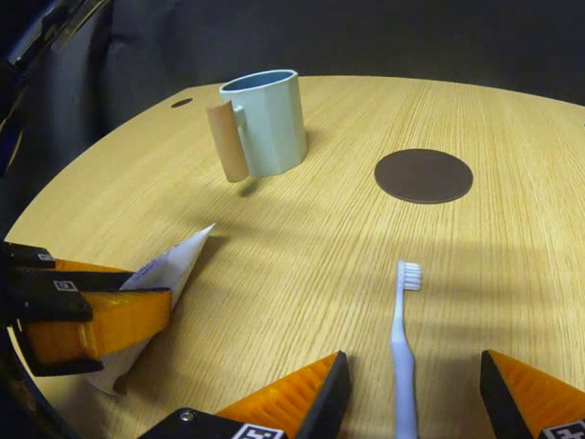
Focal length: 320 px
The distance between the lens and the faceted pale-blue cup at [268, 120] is 25.5 centimetres.
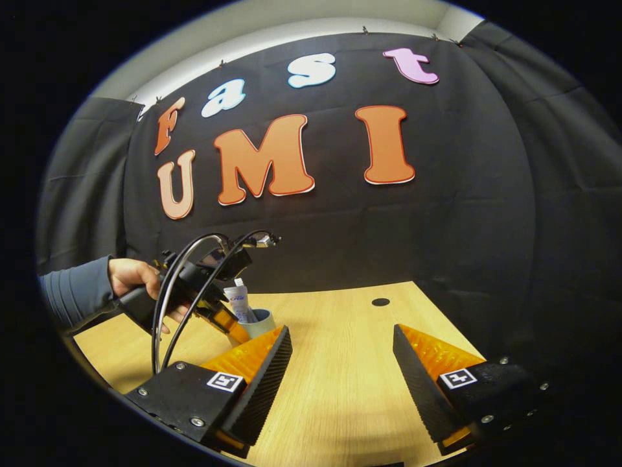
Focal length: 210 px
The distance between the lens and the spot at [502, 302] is 47.6 centimetres.
